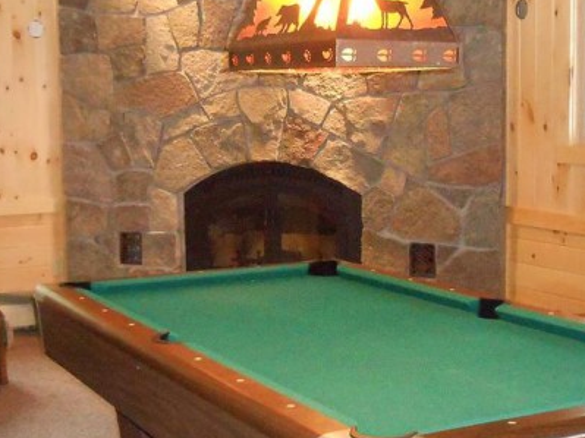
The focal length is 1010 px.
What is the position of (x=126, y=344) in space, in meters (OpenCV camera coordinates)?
(-0.43, 0.33, 2.62)

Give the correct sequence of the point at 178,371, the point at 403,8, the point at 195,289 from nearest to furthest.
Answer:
1. the point at 178,371
2. the point at 403,8
3. the point at 195,289

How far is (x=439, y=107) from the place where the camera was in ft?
17.2

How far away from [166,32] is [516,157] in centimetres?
200

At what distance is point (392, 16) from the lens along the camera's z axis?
295cm

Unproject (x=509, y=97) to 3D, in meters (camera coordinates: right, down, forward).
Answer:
(1.13, -0.64, 5.31)

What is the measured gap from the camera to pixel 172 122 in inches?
220

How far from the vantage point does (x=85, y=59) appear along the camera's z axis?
5.78 meters

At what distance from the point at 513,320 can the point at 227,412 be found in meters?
1.14

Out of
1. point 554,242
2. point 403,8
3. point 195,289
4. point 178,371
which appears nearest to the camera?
point 178,371

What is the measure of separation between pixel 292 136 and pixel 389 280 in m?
2.10

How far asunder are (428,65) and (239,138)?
8.60 feet

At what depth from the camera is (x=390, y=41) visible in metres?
2.89

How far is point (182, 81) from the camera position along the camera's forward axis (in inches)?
218

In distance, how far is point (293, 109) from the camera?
544cm

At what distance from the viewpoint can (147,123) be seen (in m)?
5.64

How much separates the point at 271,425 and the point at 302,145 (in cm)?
358

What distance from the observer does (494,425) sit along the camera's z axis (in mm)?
1905

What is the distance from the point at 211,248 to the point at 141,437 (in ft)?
8.59

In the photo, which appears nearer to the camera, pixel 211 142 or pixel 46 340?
pixel 46 340

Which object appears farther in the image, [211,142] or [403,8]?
[211,142]

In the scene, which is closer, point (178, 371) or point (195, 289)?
point (178, 371)

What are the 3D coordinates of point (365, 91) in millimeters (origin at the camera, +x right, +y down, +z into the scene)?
(384, -671, 5310)
